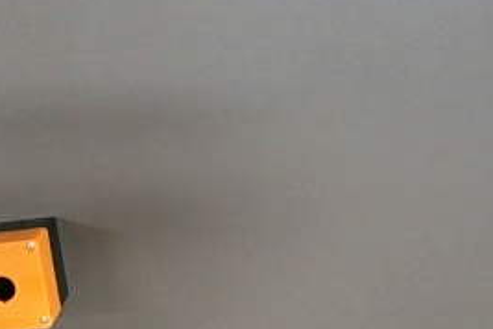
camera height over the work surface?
62.0 cm
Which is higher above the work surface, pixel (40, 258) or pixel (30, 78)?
pixel (40, 258)
